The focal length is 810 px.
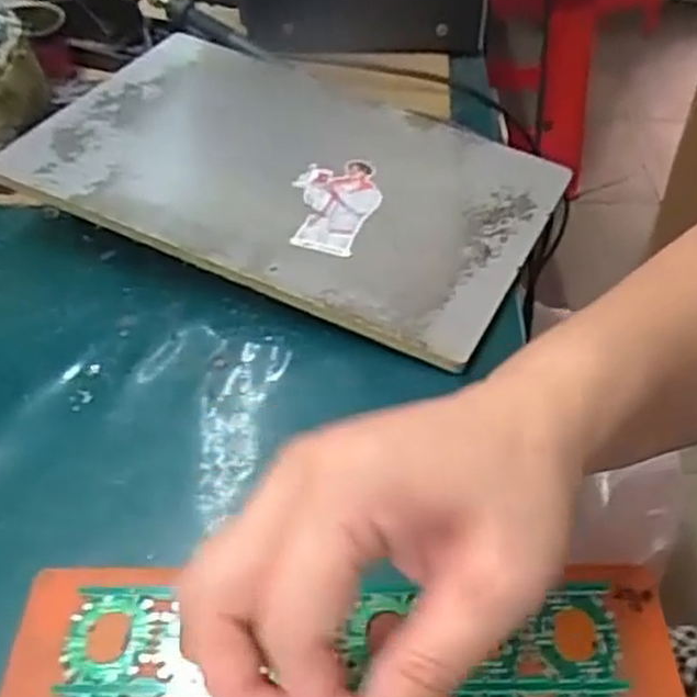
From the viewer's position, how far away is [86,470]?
379 mm

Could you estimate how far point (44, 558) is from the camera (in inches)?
13.53

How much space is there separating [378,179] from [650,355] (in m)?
0.275

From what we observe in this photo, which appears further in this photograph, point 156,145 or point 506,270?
point 156,145

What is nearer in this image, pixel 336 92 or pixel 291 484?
pixel 291 484

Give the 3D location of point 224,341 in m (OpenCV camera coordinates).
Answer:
(-0.066, -0.003, 0.438)

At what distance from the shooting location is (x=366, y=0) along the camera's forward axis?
818 millimetres

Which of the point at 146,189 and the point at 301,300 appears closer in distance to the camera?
the point at 301,300

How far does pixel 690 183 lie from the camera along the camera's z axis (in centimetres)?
158.8

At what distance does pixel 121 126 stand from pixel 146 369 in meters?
0.182

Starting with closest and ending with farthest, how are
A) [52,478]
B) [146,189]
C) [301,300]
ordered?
[52,478]
[301,300]
[146,189]

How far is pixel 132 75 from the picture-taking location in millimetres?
566

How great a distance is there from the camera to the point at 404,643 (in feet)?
0.683

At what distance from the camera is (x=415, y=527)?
203mm

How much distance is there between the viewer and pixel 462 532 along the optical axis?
20.4 centimetres

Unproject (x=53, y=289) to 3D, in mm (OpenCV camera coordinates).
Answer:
(-169, -33, 477)

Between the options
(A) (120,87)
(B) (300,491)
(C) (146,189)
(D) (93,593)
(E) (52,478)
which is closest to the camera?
(B) (300,491)

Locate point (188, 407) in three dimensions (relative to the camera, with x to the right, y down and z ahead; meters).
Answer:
(-0.079, 0.030, 0.404)

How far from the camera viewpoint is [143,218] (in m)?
0.467

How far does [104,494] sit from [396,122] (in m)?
0.330

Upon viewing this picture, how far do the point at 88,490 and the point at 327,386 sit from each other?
12.5cm

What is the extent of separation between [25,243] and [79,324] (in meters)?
0.096

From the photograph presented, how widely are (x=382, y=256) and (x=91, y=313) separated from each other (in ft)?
0.540
